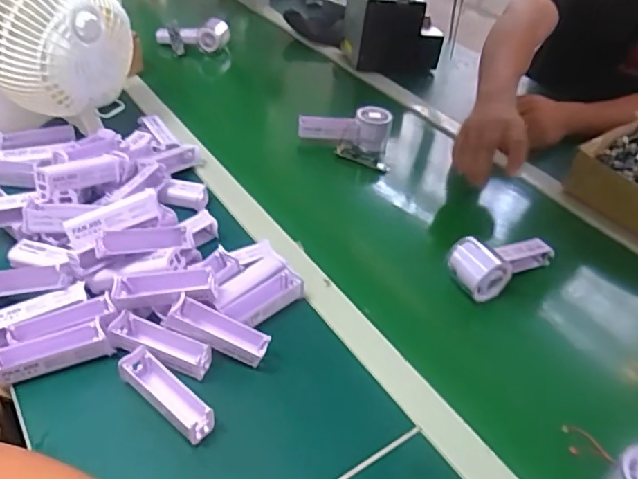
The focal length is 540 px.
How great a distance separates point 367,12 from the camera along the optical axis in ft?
3.515

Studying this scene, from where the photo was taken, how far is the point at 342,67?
45.70 inches

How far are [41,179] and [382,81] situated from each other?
696 mm

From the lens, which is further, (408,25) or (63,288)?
(408,25)

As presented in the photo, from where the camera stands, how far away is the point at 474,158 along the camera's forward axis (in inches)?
28.97

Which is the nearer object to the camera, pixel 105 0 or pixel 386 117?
pixel 105 0

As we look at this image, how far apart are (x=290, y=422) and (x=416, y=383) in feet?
0.432

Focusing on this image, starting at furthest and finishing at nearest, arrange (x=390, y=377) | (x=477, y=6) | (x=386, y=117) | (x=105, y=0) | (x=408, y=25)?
1. (x=477, y=6)
2. (x=408, y=25)
3. (x=386, y=117)
4. (x=105, y=0)
5. (x=390, y=377)

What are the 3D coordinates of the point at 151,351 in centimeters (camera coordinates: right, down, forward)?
(-15.7, 10.5, 50.5)

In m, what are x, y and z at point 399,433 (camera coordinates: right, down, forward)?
(0.074, 0.178, 0.492)

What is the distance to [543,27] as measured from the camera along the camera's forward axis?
929mm

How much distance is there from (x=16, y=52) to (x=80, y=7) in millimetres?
110

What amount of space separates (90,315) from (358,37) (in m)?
0.835

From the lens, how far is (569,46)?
1.088 metres

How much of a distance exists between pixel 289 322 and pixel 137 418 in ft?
0.586

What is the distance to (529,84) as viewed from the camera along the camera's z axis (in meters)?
1.161

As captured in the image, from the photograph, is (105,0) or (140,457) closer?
(140,457)

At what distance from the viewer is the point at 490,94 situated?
2.695ft

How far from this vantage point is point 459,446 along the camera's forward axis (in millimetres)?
488

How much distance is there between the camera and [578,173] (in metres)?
0.776

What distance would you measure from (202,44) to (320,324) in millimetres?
757

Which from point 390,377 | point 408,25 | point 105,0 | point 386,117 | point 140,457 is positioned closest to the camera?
point 140,457

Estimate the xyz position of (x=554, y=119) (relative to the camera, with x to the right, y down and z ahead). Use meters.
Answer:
(0.404, -0.206, 0.920)
